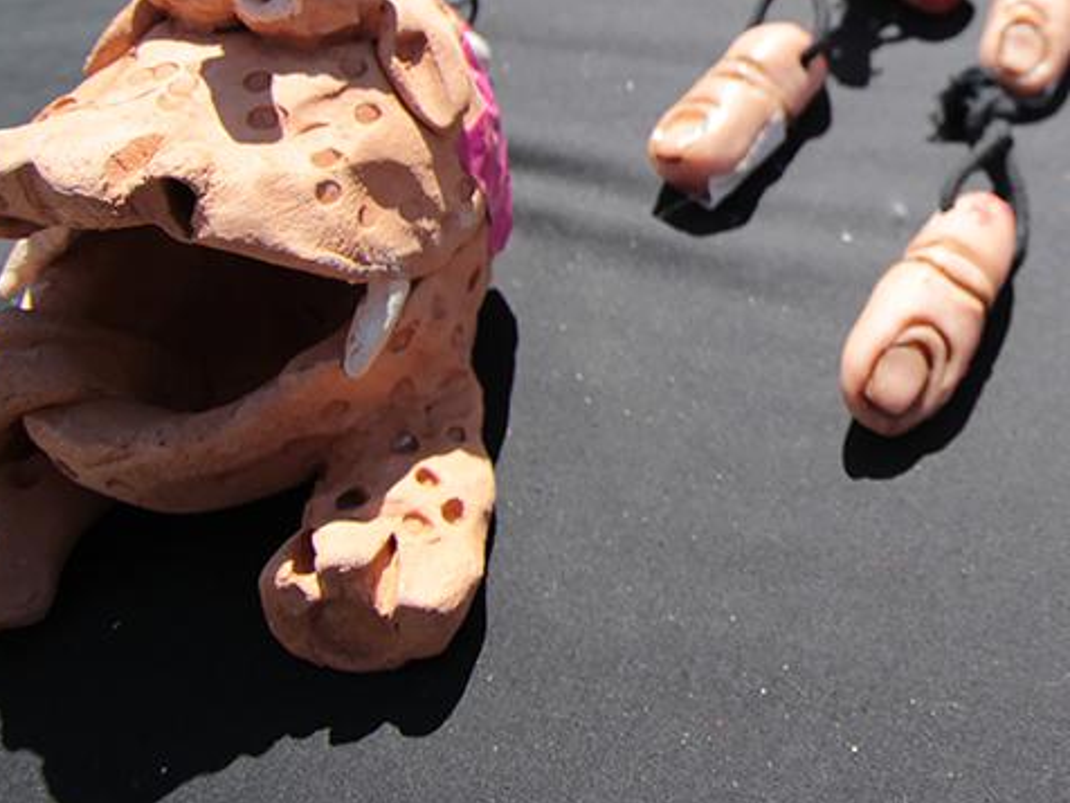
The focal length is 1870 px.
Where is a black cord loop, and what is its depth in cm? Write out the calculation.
Location: (999, 178)
Edge pixels: (978, 145), (1021, 264)
Apparent size = sqrt((1021 - 978)**2 + (264 - 145)**2) = 127 px
Physical size ~ 2.6 cm
Distance = focal length * physical size / apparent size = 1870 * 2.6 / 127 = 38.3 cm
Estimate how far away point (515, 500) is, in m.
0.346
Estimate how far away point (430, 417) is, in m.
0.327
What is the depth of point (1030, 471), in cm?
33.5
